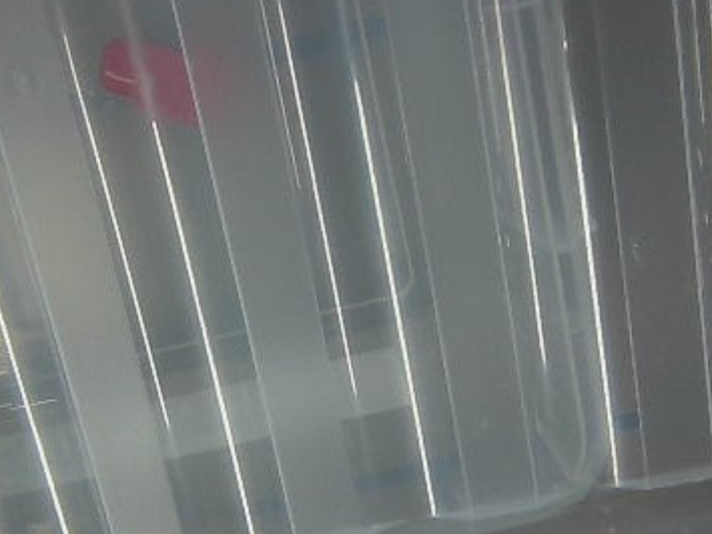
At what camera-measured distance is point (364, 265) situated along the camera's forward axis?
0.30 meters

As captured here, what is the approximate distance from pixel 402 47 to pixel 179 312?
0.11 m

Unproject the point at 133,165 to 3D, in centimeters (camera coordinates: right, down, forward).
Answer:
(-7.0, -3.2, 29.1)

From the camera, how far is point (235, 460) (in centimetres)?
31.9

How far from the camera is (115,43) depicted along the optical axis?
0.28 m

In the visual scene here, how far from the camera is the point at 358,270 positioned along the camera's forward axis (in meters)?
0.30

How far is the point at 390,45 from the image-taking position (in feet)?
0.93

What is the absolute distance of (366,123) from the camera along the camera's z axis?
0.952ft

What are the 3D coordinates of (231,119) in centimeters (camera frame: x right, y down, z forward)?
(-3.9, -4.6, 28.8)

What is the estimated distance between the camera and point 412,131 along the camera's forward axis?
29.1cm

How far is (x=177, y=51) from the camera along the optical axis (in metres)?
0.28

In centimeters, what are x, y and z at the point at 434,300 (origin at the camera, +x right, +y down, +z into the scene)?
(2.6, 1.1, 30.6)

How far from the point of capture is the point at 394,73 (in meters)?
0.29
